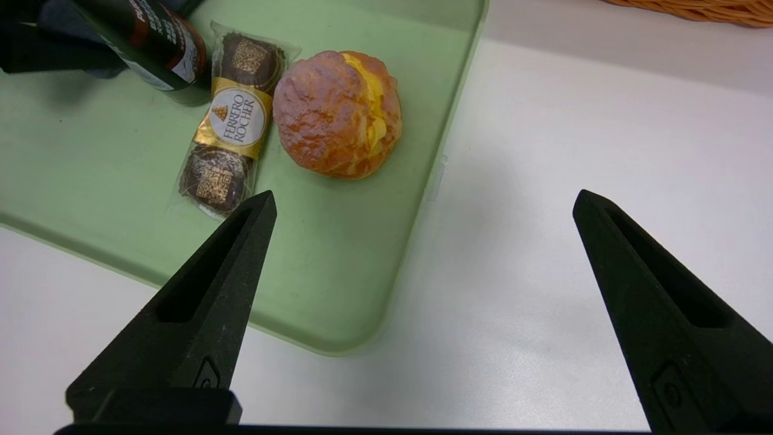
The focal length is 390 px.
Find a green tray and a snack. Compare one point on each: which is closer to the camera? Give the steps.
Green tray: at (98, 133), depth: about 29.3 cm
Snack: at (336, 100), depth: about 20.6 cm
Depths: 20.6 < 29.3
Answer: snack
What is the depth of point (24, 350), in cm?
27.7
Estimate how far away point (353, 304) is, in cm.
24.6
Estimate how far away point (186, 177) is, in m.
0.241
